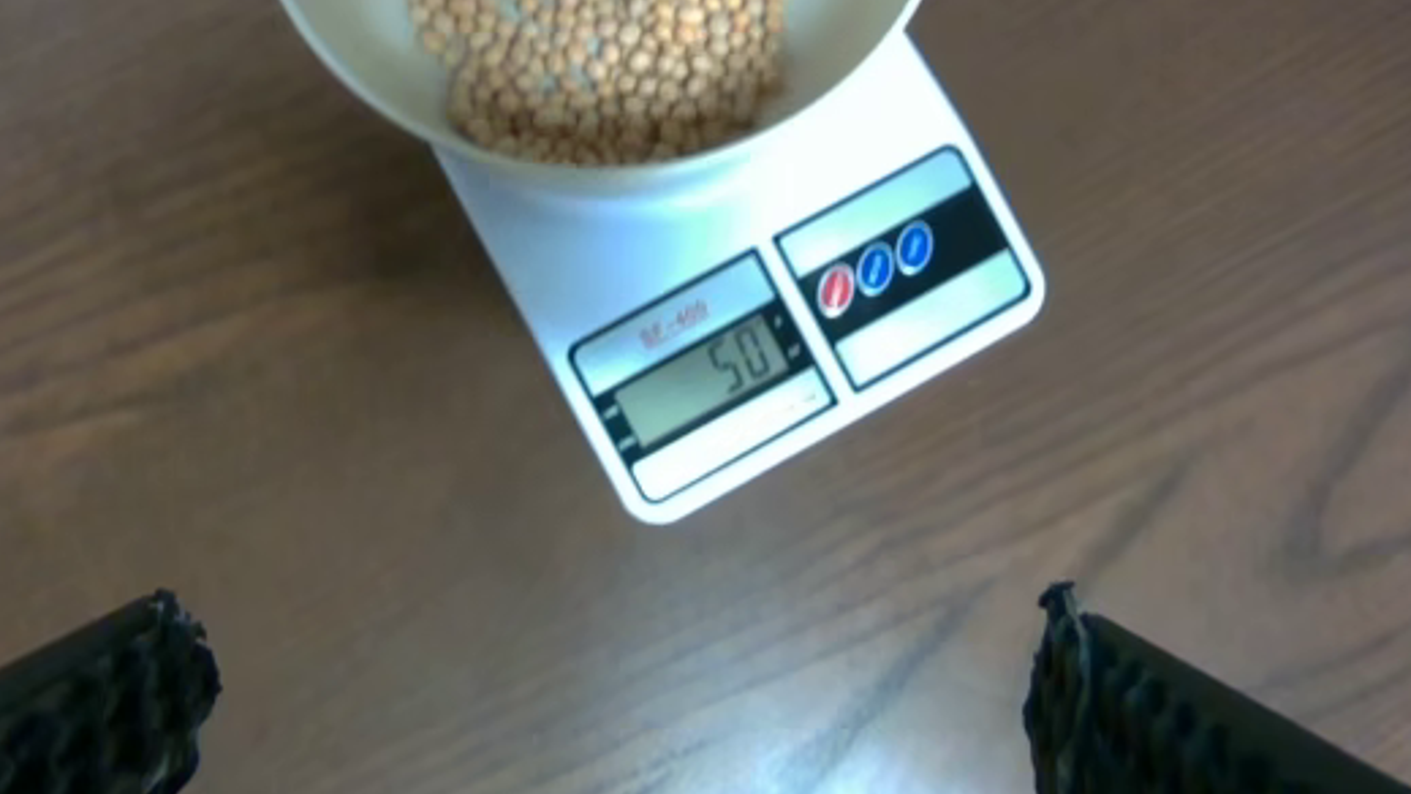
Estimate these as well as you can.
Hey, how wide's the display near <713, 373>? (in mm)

Approx. 20 mm

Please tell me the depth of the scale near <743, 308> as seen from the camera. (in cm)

Approx. 27.3 cm

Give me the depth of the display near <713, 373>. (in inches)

Approx. 10.7 in

